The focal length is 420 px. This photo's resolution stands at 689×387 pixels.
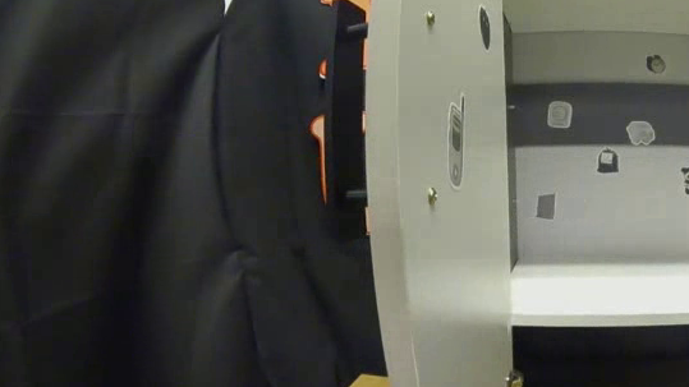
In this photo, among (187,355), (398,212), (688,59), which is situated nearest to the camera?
(398,212)

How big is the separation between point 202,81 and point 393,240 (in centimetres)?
101.3

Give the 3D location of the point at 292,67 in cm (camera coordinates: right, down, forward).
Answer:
(-15.8, -36.5, 102.1)

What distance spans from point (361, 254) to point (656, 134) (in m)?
0.68

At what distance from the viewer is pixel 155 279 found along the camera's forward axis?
916mm

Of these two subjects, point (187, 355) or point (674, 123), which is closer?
point (674, 123)

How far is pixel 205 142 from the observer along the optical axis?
0.99 meters

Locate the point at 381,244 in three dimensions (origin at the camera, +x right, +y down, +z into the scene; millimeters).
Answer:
(14, 23, 161)

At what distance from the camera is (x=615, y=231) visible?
54.5 centimetres

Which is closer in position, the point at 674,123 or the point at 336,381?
the point at 674,123

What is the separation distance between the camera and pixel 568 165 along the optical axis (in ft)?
1.92

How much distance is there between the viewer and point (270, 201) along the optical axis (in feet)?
3.36

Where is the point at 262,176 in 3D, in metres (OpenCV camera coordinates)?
(-0.210, -0.049, 1.022)

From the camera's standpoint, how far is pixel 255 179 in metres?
1.01

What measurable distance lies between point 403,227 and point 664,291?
0.41 meters

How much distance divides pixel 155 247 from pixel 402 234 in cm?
92.6

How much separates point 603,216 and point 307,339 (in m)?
0.77

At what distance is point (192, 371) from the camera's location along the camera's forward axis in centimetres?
90.1

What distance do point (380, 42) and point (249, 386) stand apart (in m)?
1.03

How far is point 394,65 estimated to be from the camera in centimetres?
16.0

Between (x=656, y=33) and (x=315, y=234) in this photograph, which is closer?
(x=656, y=33)

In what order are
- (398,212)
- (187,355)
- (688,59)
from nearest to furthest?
1. (398,212)
2. (688,59)
3. (187,355)

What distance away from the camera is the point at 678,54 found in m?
0.48
